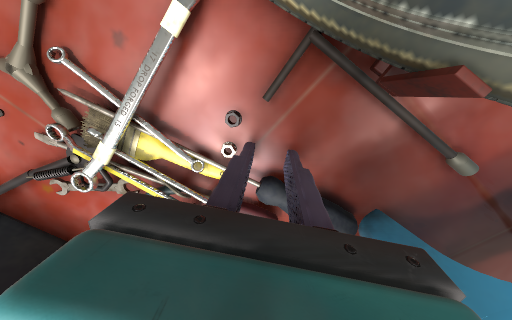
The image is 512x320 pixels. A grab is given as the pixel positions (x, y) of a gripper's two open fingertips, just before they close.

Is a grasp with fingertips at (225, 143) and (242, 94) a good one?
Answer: No

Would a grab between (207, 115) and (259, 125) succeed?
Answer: Yes

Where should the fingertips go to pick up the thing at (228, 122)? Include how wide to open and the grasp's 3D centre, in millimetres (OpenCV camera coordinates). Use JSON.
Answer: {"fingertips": [[221, 104], [246, 131]], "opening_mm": 39, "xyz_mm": [-24, -45, 200]}

